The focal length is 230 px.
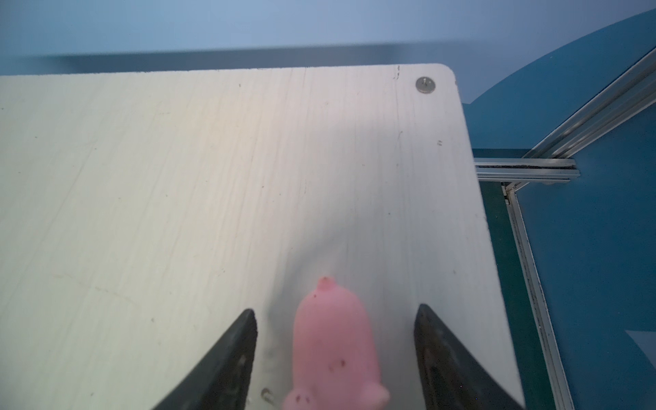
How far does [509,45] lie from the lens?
0.263 m

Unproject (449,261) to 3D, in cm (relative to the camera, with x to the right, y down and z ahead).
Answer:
(5.5, 3.2, 10.6)

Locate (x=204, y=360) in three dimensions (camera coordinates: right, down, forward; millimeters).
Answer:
(-37, 48, 67)

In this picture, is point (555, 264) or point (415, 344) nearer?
point (415, 344)

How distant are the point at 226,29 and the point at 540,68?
0.384 m

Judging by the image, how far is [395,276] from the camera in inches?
4.15

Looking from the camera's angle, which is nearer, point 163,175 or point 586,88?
point 163,175

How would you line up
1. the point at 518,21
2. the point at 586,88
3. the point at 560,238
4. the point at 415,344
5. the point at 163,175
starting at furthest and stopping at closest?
the point at 560,238
the point at 586,88
the point at 518,21
the point at 163,175
the point at 415,344

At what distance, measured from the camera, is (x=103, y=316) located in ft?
0.357

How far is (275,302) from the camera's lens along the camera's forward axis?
0.105 metres

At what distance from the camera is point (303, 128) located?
0.144m

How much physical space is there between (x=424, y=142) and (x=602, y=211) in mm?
388

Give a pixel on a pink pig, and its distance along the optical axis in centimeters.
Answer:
[337,341], 7.6 centimeters

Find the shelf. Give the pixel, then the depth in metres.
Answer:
[178,178], 0.137 metres

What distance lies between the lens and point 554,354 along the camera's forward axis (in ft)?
1.193

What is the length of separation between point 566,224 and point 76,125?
612 mm

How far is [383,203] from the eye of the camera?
0.120 meters

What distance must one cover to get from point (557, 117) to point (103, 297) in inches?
21.17

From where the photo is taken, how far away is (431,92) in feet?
0.482
